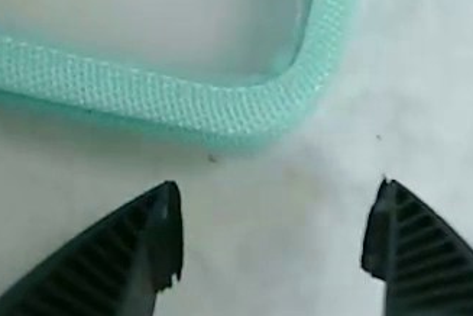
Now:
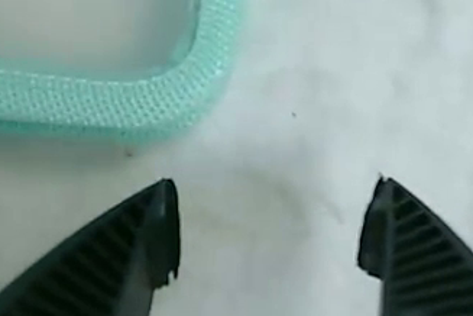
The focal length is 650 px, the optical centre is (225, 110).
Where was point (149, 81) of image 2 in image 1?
[247, 89]
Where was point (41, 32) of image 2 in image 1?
[139, 30]
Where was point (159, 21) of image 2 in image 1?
[256, 30]
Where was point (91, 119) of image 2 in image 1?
[187, 122]
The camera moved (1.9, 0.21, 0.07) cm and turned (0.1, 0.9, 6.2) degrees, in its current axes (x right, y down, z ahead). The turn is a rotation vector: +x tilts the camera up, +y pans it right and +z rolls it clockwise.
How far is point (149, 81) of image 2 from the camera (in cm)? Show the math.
In image 1: (247, 89)
Lens distortion: small
Without the rotation = (247, 89) rotated by (-0.1, -0.9, -6.2) degrees = (234, 88)
Shift in x = 234 - 149 = 85 px
Pixels from centre = 234 - 225 = 9 px
Depth = (focal length * move right - pixels from centre * move ahead) / shift = (650 * 1.9 - 9 * 0.07) / 85 = (1235 - 0.63) / 85 = 1234.37 / 85 = 14.5 cm
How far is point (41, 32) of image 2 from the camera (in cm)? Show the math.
In image 1: (139, 30)
Lens distortion: small
Without the rotation = (139, 30) rotated by (-0.1, -0.9, -6.2) degrees = (121, 41)
Shift in x = 121 - 41 = 80 px
Pixels from centre = 121 - 225 = -104 px
Depth = (focal length * move right - pixels from centre * move ahead) / shift = (650 * 1.9 - (-104) * 0.07) / 80 = (1235 - (-7.28)) / 80 = 1242.28 / 80 = 15.5 cm
